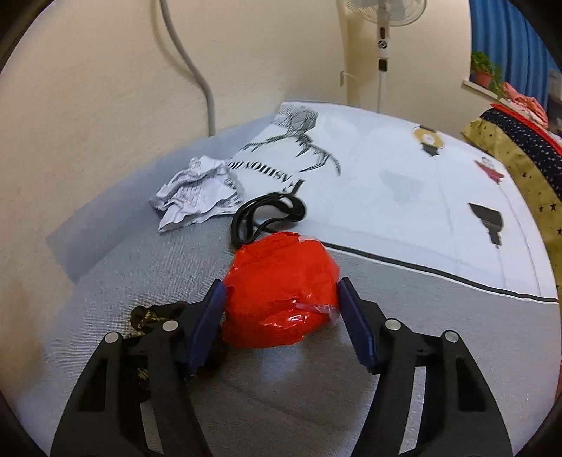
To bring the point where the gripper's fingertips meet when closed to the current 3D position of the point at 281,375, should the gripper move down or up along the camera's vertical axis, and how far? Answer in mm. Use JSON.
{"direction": "down", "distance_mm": 45}

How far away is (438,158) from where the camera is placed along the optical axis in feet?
0.819

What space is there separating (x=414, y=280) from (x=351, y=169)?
0.150 m

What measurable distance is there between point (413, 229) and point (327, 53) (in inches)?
30.17

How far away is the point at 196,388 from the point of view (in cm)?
9.5

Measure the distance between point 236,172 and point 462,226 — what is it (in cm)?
25.3

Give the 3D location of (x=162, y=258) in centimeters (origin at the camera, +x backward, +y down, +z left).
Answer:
(-15.7, 2.2, 9.7)

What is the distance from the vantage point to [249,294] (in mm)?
107

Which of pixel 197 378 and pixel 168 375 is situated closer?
pixel 168 375

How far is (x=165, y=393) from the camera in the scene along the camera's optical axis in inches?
1.67

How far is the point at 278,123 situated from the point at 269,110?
3.3 centimetres

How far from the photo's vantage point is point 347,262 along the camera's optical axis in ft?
0.503

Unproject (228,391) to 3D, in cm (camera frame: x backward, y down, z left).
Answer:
(-9.6, 9.2, 3.0)

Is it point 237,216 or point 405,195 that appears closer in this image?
point 237,216

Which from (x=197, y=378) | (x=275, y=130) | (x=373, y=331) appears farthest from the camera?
(x=275, y=130)

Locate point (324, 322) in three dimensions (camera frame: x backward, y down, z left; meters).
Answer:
(-0.107, 0.049, -0.023)

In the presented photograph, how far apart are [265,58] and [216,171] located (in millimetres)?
249

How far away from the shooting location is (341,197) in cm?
20.5

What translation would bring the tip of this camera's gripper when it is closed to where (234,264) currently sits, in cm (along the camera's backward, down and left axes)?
(-0.4, -1.5, 3.1)

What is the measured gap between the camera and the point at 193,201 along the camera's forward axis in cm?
18.1

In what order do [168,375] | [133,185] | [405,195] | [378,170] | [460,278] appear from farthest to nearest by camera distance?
[378,170], [405,195], [133,185], [460,278], [168,375]

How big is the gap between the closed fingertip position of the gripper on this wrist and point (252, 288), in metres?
0.026

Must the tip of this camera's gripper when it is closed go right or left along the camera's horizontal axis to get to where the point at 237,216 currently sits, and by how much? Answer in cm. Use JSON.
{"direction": "left", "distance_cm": 3.6}

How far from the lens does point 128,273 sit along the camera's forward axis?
0.471 feet

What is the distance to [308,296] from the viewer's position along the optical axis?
103 millimetres

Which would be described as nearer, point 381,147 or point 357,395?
point 357,395

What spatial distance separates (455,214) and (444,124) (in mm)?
1332
